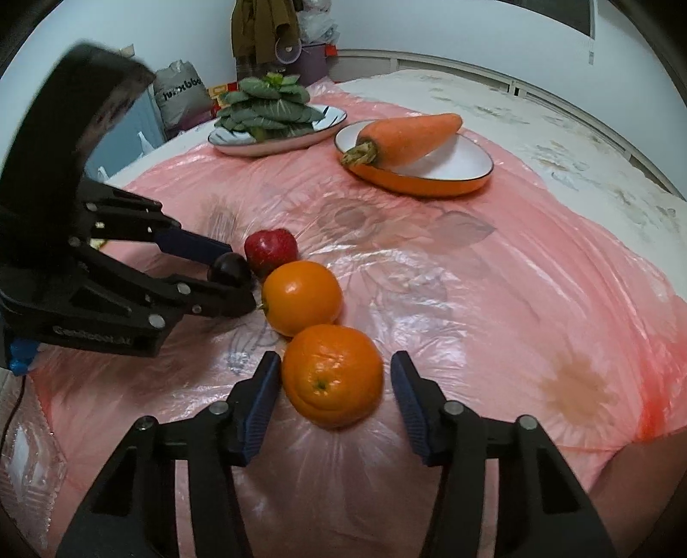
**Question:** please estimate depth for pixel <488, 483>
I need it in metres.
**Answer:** Relative to the camera, pixel <488, 483> sits at a depth of 0.080 metres.

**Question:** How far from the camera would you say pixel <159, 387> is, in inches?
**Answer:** The distance between the lens and pixel <159, 387> is 4.5 inches.

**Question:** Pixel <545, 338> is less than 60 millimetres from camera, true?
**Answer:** no

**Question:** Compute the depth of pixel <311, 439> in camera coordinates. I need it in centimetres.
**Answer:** From where the picture was taken, pixel <311, 439> is about 10.1 centimetres away.

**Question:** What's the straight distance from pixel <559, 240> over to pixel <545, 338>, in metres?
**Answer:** The distance separating pixel <559, 240> and pixel <545, 338> is roughly 0.109 metres.

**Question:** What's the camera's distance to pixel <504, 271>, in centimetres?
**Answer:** Pixel <504, 271> has a depth from the camera of 15.0 centimetres.

